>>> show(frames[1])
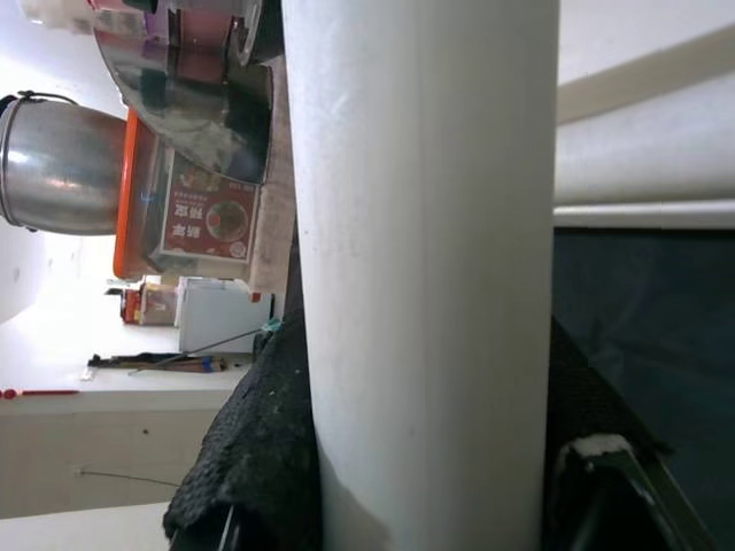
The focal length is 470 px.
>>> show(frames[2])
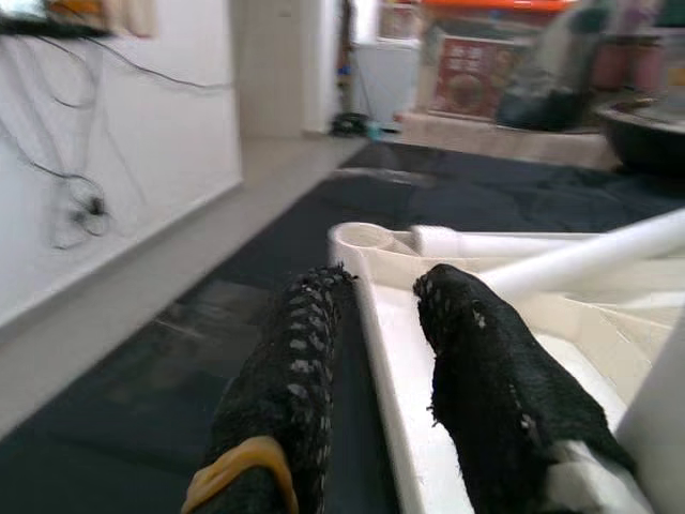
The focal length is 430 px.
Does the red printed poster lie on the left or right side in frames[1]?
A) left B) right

A

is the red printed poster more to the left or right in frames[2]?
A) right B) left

A

